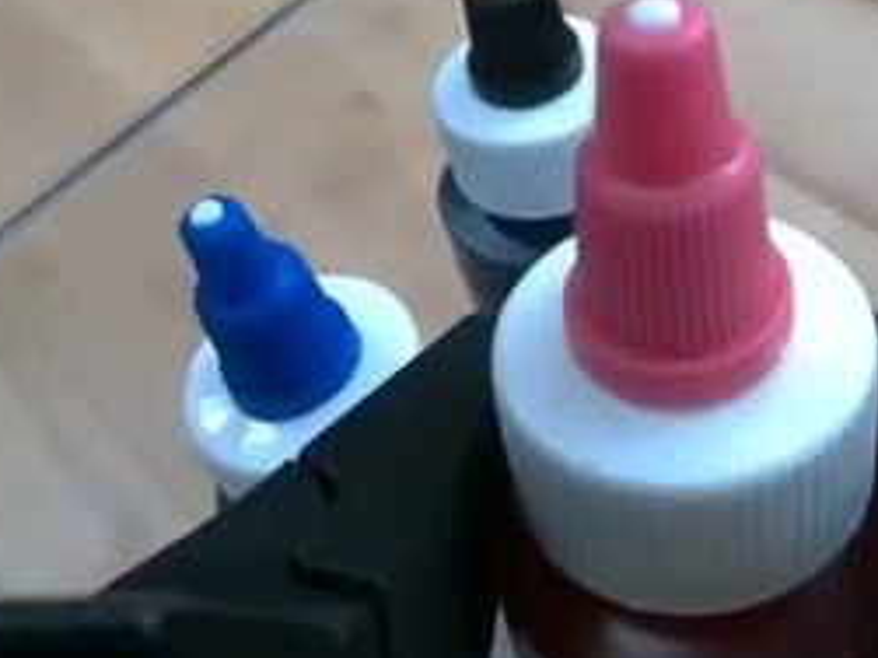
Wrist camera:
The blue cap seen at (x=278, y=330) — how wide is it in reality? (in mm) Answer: 12 mm
